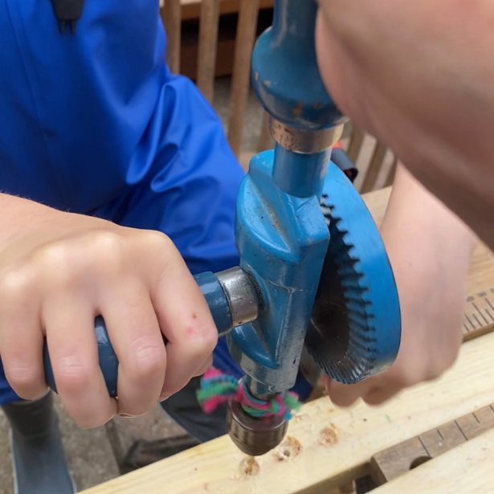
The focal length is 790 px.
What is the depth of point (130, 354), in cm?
30.9
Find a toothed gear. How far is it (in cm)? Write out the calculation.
Pixel: (353, 291)
Edge pixels: (336, 166), (357, 381)
Span in the image = sqrt((357 - 336)^2 + (381 - 166)^2) = 216 px
Physical span ≈ 9.2 cm
Depth = focal length * physical span / span in the image = 790 * 9.2 / 216 = 33.6 cm
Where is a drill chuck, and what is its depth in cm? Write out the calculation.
Pixel: (254, 430)
Edge pixels: (226, 419), (280, 441)
Span in the image = sqrt((280 - 226)^2 + (441 - 419)^2) = 58 px
Physical span ≈ 3.0 cm
Depth = focal length * physical span / span in the image = 790 * 3.0 / 58 = 40.9 cm
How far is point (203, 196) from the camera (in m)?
0.586
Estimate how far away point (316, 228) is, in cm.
31.8
